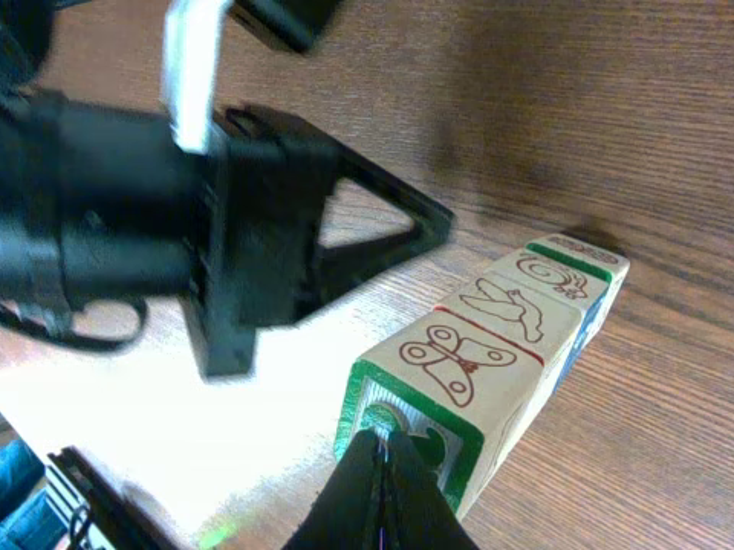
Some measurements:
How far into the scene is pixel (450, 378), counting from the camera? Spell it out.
one hundred one millimetres

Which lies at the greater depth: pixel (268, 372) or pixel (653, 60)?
pixel (268, 372)

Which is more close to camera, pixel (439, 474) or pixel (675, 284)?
pixel (439, 474)

